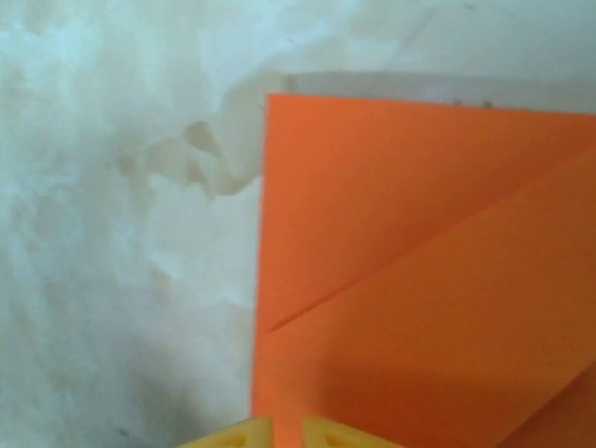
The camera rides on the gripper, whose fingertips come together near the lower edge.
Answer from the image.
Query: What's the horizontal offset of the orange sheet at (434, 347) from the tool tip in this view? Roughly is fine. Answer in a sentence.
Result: Measured left/right from the fingertips, the orange sheet at (434, 347) sits 1 inch right.
